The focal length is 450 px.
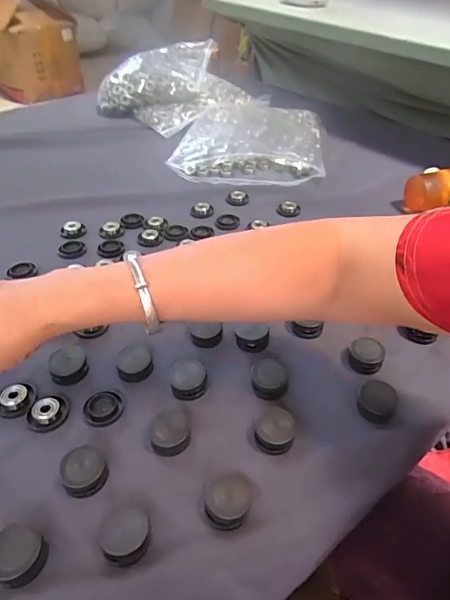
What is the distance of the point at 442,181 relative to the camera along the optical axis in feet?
2.002

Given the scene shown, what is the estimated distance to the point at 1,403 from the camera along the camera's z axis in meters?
0.399

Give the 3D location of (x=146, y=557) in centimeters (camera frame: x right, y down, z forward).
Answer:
(-5.1, 17.0, 31.3)

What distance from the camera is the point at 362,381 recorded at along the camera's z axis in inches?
16.81

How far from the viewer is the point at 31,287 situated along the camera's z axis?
31.9 cm

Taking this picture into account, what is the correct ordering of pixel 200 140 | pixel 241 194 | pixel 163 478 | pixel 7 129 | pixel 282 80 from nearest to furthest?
1. pixel 163 478
2. pixel 241 194
3. pixel 200 140
4. pixel 7 129
5. pixel 282 80

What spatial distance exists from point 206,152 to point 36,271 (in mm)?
333

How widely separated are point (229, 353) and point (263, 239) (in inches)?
6.39

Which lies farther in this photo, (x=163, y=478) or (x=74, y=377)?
(x=74, y=377)

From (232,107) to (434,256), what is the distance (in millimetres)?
706

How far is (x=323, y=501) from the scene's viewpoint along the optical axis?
0.337 m

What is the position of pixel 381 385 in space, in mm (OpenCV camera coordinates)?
(139, 76, 402)

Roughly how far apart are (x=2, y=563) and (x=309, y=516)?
20.1cm

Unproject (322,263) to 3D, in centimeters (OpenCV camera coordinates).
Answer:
(6.8, -2.5, 31.2)

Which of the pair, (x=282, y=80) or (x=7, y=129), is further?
(x=282, y=80)

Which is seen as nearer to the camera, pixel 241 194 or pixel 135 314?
pixel 135 314

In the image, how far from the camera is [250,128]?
798mm

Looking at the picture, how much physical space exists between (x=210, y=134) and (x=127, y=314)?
21.13 inches

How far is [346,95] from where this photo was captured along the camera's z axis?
94.7cm

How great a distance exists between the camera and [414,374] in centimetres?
42.6

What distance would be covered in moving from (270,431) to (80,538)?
0.503 feet

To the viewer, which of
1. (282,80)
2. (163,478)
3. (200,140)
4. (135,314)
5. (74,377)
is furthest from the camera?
(282,80)

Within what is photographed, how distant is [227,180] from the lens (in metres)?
0.711
